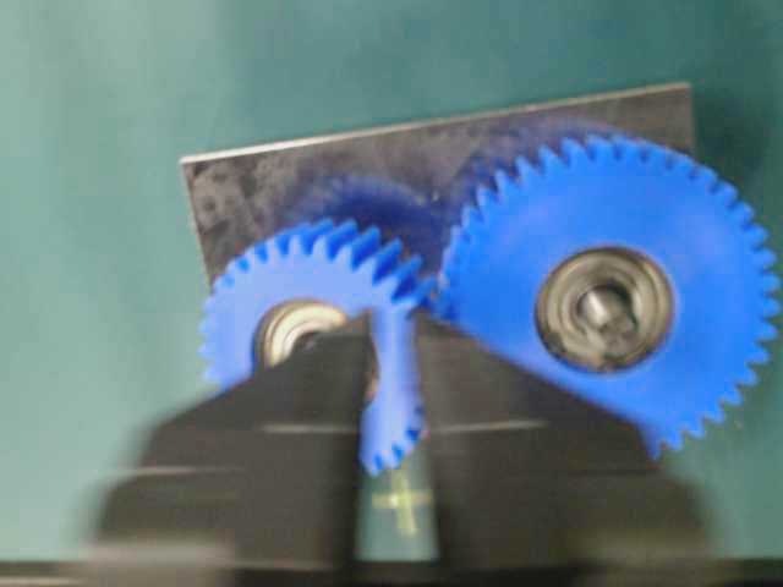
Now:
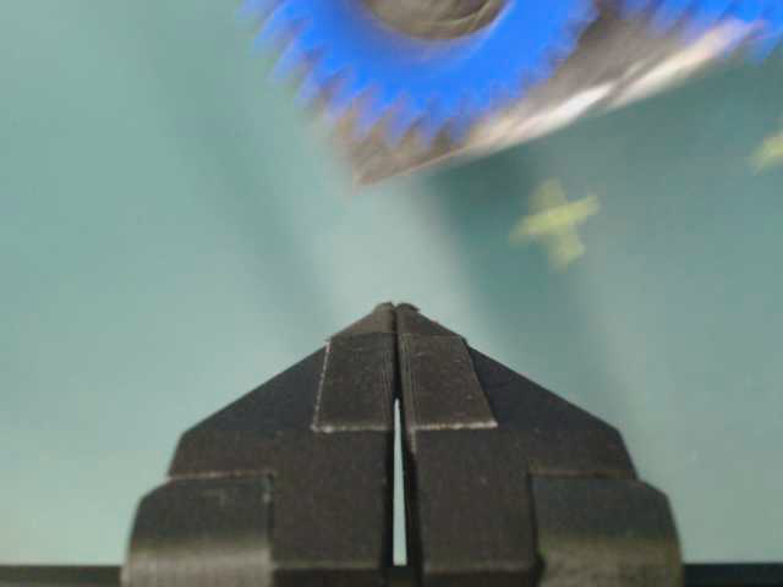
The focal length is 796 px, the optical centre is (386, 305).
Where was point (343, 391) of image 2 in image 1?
on the gripper
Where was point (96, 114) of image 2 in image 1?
[39, 330]
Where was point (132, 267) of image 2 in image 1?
[33, 455]
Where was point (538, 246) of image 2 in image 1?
[381, 516]
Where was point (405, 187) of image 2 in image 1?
hidden
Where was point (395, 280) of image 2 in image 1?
hidden
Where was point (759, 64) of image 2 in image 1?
hidden
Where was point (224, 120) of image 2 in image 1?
[146, 361]
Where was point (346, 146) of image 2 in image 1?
hidden
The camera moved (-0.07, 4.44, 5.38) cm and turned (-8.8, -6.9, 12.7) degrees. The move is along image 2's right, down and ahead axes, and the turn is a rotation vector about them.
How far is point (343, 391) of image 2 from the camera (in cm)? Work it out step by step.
In image 1: it moves with the camera, so can't triangulate
Depth ≈ 10.5 cm
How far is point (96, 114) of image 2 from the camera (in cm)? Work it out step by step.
In image 1: (39, 330)
Lens distortion: small
Without the rotation = (39, 330) rotated by (8.8, 6.9, -12.7) degrees = (147, 272)
Disparity in y = 272 − 114 = 158 px
Pixels from centre = 272 − 305 = -33 px
Depth = (focal length × move down − pixels from centre × move ahead) / disparity = (796 × 4.44 − (-33) × 5.38) / 158 = (3534.24 − (-177.54)) / 158 = 3711.78 / 158 = 23.5 cm
